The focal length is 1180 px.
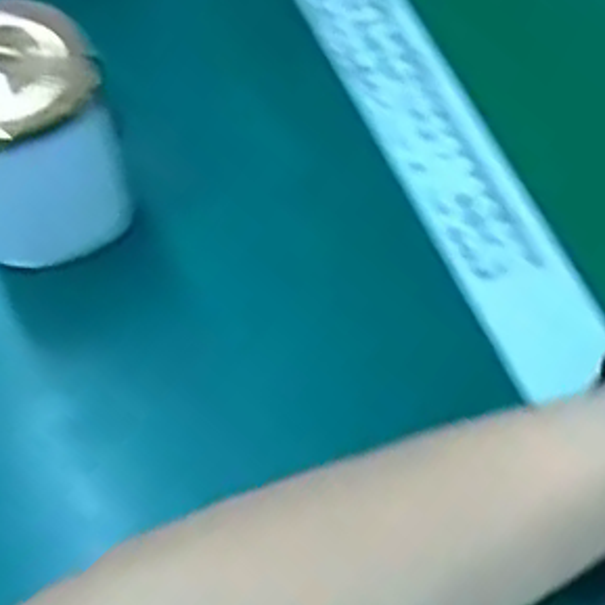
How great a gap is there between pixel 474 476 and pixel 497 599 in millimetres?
40

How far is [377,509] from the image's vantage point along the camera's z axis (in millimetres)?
311

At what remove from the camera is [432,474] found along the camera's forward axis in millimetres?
315

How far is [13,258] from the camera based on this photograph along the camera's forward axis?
1.451 ft

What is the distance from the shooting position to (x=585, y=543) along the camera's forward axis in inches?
13.09

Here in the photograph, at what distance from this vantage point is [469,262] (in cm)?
43.9

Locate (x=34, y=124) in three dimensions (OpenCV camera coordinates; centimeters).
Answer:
(-8.4, -5.6, 39.6)

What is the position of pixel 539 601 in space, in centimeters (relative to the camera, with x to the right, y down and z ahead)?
(7.0, 8.9, 34.0)

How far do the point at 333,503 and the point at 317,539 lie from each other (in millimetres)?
11

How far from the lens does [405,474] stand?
31.5 cm

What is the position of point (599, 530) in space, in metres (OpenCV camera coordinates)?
(0.086, 0.066, 0.332)

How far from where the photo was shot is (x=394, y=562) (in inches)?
12.15

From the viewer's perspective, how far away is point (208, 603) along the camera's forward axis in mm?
293

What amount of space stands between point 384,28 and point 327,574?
27.6cm

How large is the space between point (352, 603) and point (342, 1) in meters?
0.290

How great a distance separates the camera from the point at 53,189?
41.9 cm
